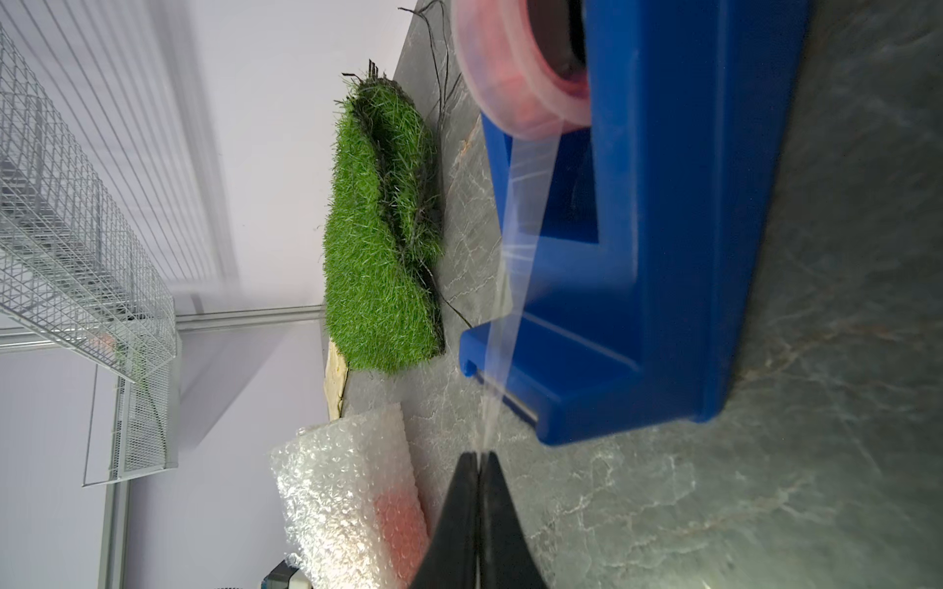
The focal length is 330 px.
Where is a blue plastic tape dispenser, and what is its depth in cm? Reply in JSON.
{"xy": [663, 255], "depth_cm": 7.1}
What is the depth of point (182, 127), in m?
0.363
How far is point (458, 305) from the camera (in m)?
0.237
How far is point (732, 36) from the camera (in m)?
0.064
